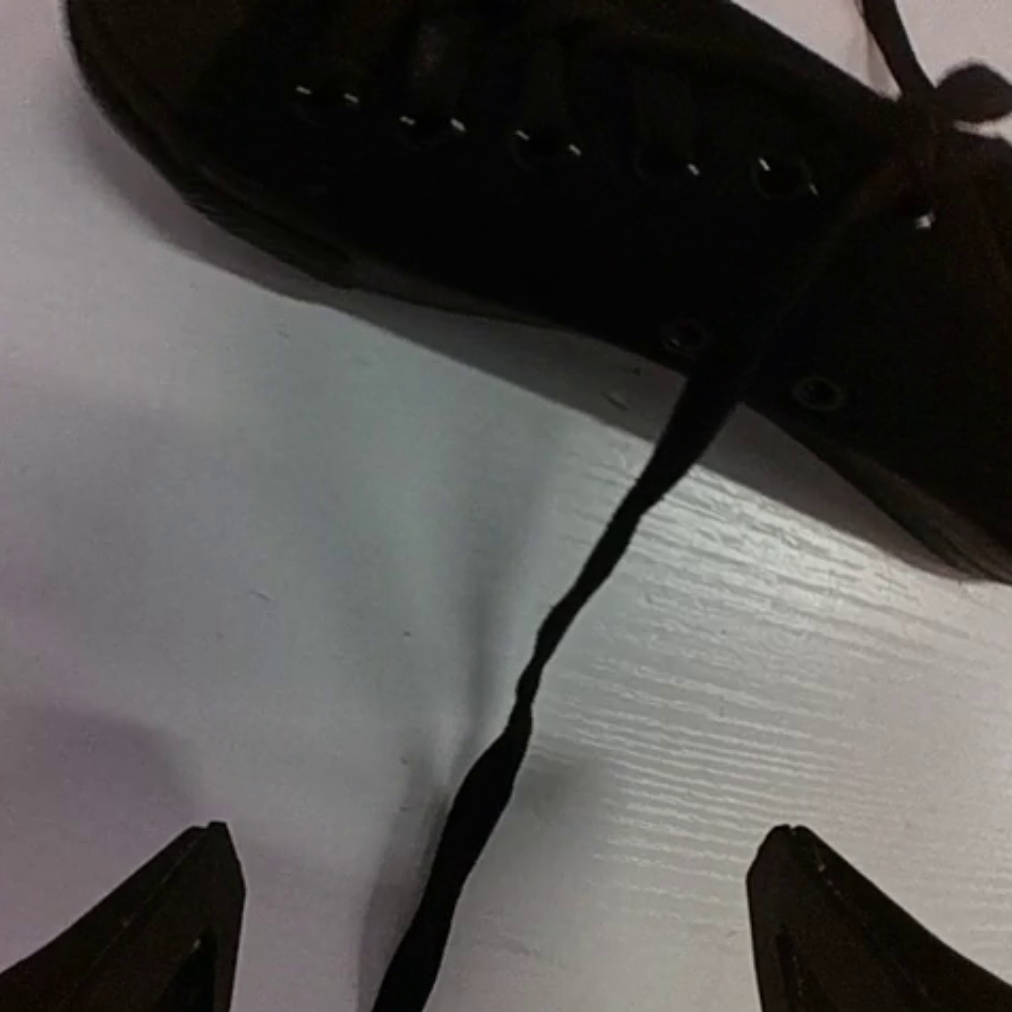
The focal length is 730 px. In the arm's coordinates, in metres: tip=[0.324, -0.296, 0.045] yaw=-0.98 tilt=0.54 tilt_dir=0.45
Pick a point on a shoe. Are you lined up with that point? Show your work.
Shoe: at (647, 176)
Where the gripper would land: (491, 781)
Offset right in the image ≈ 0.021 m
Offset up in the image ≈ 0.097 m
Image right, in the arm's axes = (cos(yaw), sin(yaw)) = (cos(-0.98), sin(-0.98)) = (0.557, -0.830)
Image up, in the arm's axes = (-sin(yaw), cos(yaw)) = (0.830, 0.557)
Move = offset right · image right + offset up · image up = 0.021 · (0.557, -0.830) + 0.097 · (0.830, 0.557) = (0.092, 0.037) m
New position = tip + move = (0.324, -0.296) + (0.092, 0.037) = (0.416, -0.259) m
Distance to move = √(0.092² + 0.037²) = 0.099 m
Lined up (within 0.02 m)? 0.099 ≥ 0.02, so no
